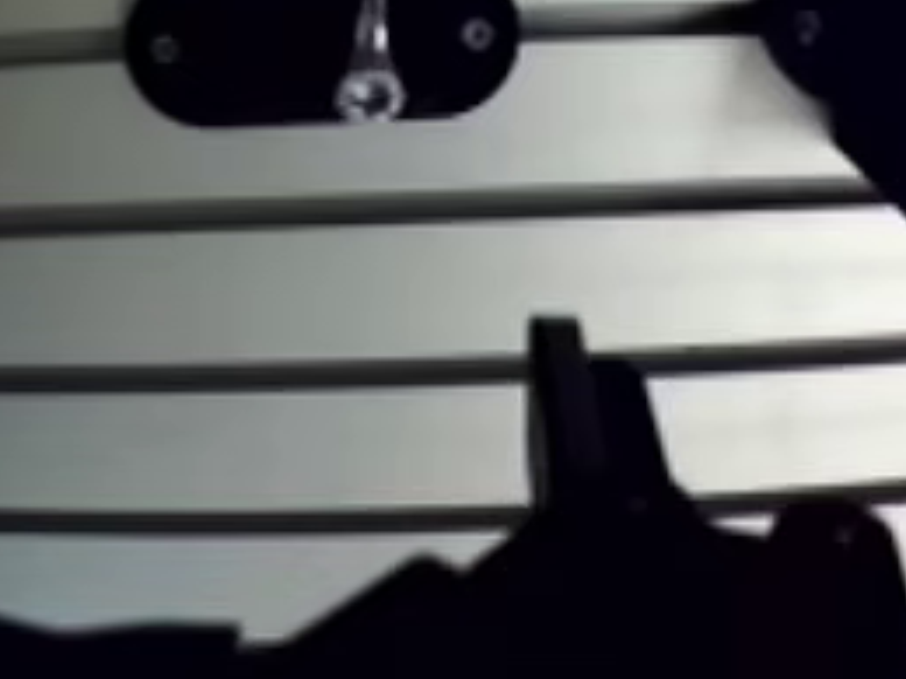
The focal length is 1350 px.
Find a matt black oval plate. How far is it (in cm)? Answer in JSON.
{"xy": [243, 15], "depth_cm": 34.1}
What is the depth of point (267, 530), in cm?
40.7
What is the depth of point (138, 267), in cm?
37.8
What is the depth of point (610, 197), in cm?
37.7
